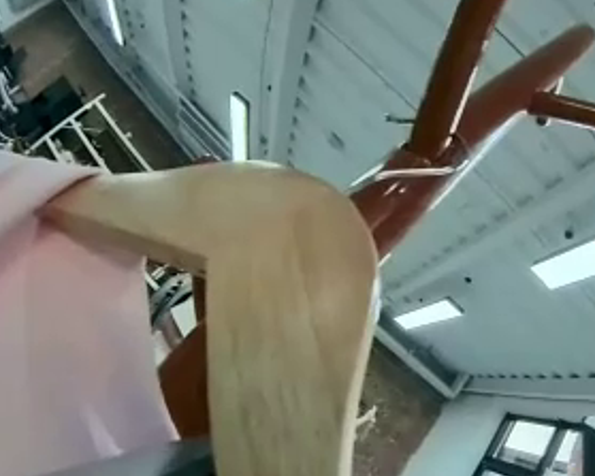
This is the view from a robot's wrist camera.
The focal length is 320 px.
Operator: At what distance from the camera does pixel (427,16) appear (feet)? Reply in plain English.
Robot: The depth is 4.6 feet.
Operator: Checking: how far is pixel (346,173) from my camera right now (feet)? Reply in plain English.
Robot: Approximately 9.5 feet.
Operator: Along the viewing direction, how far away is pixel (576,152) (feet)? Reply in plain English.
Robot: Its depth is about 3.7 feet.
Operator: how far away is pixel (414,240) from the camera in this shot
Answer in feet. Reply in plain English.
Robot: Estimated at 9.0 feet.
